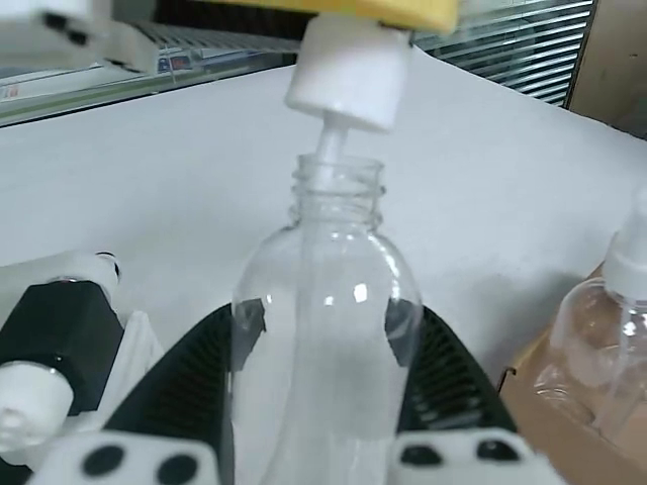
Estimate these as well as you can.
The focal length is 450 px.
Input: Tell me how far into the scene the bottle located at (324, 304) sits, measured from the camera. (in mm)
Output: Roughly 96 mm
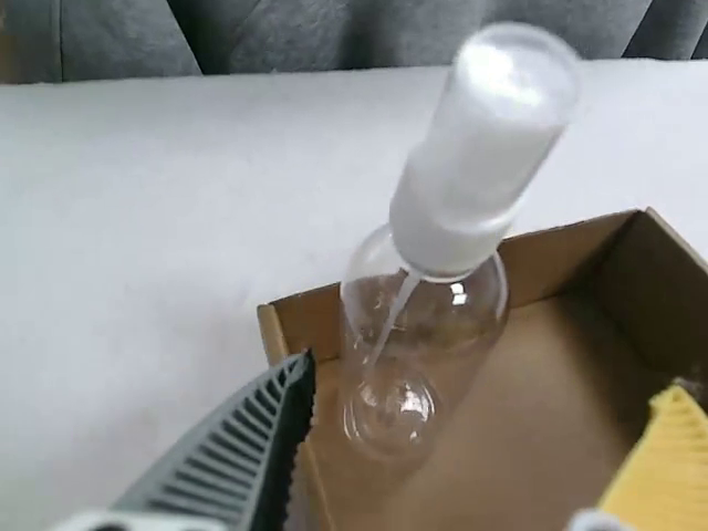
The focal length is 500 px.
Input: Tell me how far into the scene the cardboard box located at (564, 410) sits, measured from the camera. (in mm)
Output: Roughly 204 mm
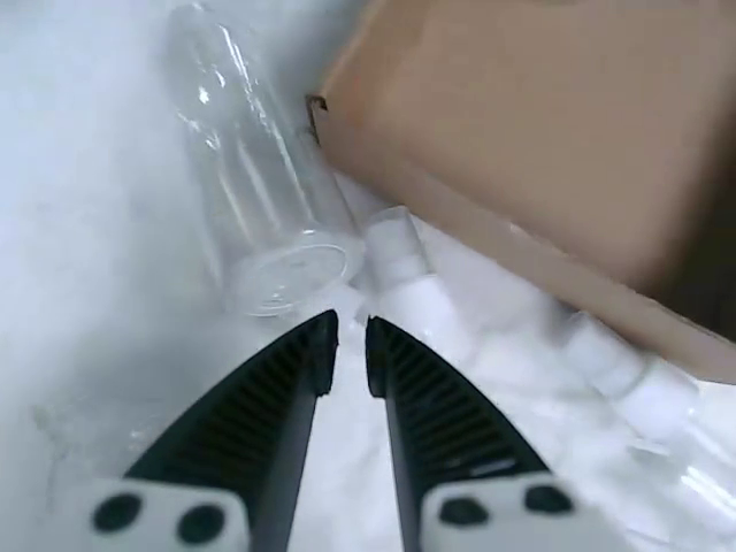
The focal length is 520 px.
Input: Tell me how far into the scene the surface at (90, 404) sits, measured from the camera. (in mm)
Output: Roughly 179 mm
